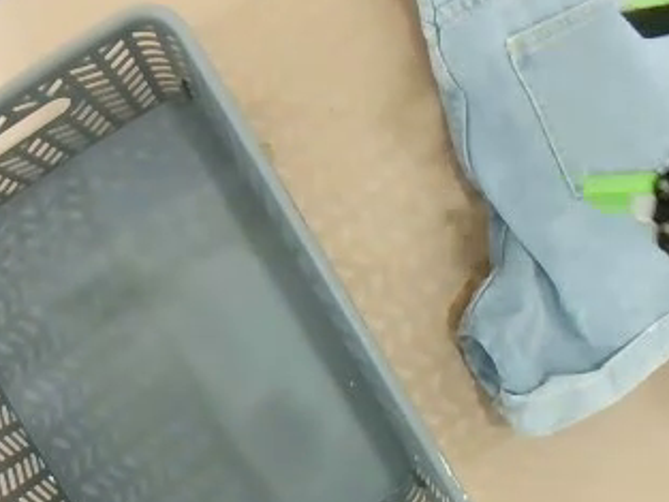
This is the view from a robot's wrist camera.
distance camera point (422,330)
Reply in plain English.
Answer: Estimated at 18.3in.
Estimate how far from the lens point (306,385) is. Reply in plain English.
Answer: That's 18.0in.
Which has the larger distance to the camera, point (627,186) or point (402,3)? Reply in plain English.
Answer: Point (402,3) is more distant.
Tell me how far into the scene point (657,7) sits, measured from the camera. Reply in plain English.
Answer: Close to 12.3in.
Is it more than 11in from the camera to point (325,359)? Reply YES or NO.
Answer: YES
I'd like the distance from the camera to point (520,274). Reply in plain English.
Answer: Depth: 17.1in.
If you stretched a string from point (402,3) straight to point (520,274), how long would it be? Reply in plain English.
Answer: Around 7.3in.
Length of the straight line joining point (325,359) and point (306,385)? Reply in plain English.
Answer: About 0.8in.
